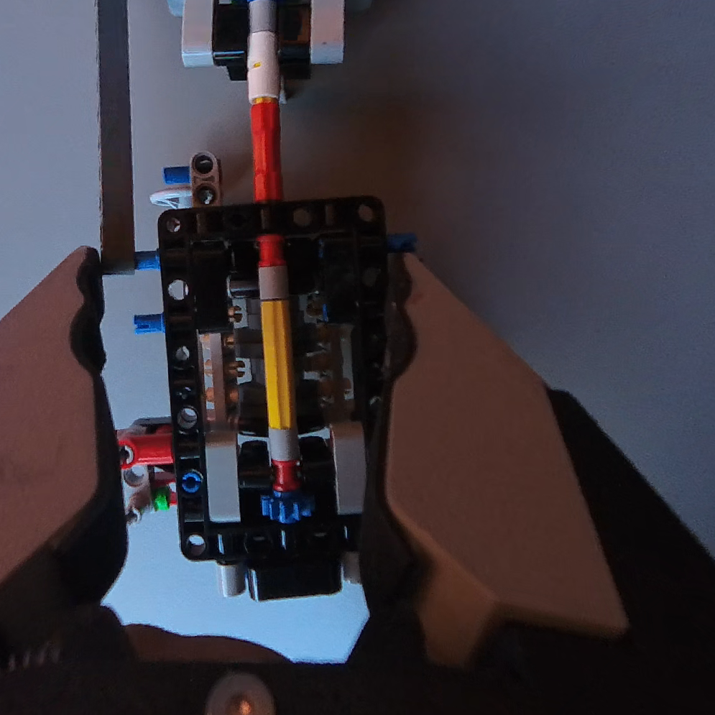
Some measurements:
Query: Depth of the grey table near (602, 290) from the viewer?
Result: 19.4 cm
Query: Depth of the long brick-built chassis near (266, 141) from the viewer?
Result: 13.8 cm
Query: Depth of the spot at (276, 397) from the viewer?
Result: 14.3 cm
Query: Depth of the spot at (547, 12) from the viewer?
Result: 17.9 cm
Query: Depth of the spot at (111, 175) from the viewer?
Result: 13.2 cm
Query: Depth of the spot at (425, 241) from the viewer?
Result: 19.0 cm
